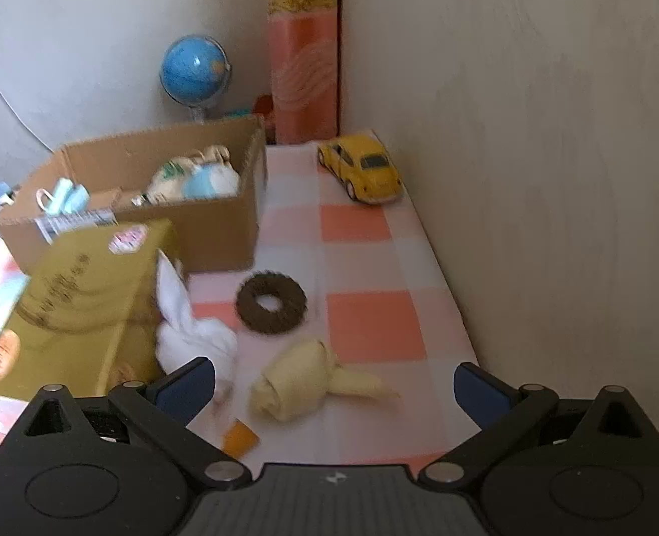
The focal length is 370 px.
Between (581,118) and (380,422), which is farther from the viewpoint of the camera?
(380,422)

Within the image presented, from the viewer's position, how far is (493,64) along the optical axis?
0.534 feet

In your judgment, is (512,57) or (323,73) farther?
(323,73)

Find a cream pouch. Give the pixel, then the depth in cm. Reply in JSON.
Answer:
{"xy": [174, 176], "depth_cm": 31.2}

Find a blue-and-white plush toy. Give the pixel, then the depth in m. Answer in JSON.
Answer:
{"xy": [209, 182], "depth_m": 0.242}

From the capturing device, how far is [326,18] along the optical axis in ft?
2.12

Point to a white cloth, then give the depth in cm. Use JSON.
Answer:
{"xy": [189, 329], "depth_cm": 18.0}

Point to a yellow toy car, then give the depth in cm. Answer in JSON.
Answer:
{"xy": [361, 174], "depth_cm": 31.5}

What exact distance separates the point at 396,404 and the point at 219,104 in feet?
3.84

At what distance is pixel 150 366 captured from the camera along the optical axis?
0.17 metres

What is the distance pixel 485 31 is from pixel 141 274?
22.5 centimetres

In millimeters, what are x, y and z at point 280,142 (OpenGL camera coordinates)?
(-115, 293, -833)

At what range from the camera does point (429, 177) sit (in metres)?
0.28

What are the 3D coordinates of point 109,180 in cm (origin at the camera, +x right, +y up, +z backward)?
(-23.0, 9.2, -33.6)

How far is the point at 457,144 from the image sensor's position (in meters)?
0.23

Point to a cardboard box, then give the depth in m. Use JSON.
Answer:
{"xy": [219, 229], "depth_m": 0.233}

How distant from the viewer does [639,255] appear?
0.09 meters

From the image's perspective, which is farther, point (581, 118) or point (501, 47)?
point (501, 47)

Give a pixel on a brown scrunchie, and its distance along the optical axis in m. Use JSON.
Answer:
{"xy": [272, 303], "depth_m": 0.229}

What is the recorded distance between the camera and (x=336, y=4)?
2.075 feet

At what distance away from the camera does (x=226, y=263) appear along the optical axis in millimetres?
255

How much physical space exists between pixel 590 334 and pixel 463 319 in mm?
117

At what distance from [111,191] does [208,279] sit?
0.625 ft
